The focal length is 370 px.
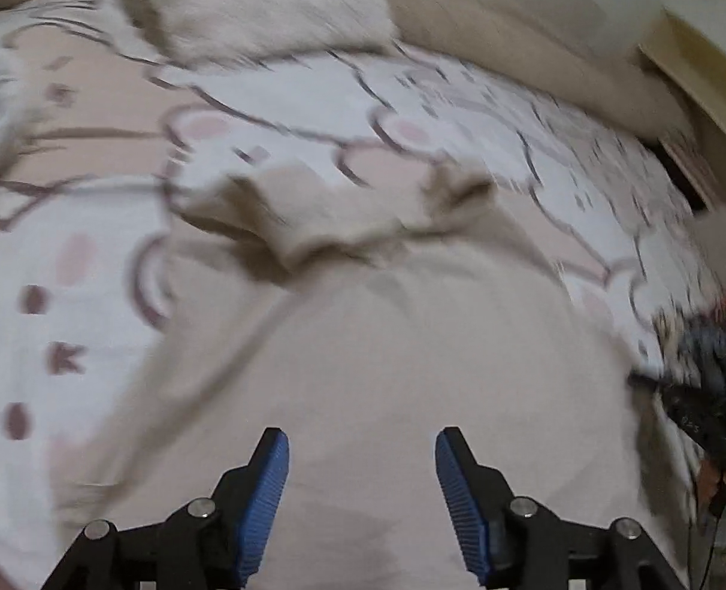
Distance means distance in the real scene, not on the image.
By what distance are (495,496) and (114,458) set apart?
20.8cm

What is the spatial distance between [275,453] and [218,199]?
0.22m

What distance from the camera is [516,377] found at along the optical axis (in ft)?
0.95

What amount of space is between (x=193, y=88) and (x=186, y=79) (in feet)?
0.09

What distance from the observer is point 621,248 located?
50.6 centimetres

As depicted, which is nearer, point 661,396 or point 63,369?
point 63,369

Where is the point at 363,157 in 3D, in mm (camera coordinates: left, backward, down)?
(-1, -376, -147)

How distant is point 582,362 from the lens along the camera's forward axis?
1.090 feet

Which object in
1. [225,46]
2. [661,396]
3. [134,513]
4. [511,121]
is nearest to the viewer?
[134,513]

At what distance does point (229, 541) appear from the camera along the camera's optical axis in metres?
0.06

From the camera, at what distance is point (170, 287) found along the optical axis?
0.780 ft

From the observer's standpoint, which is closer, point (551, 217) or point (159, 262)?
point (159, 262)

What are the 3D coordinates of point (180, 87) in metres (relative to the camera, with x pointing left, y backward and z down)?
(0.217, -0.358, -0.261)

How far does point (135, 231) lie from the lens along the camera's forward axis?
250 mm

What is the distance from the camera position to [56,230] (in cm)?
22.2

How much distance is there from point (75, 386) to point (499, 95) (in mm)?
821

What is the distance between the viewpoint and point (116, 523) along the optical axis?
145 mm

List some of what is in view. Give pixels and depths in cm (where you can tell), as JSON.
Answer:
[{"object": "beige garment", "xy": [375, 352], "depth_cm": 26.2}, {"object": "bear-print bedspread", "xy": [22, 316]}]
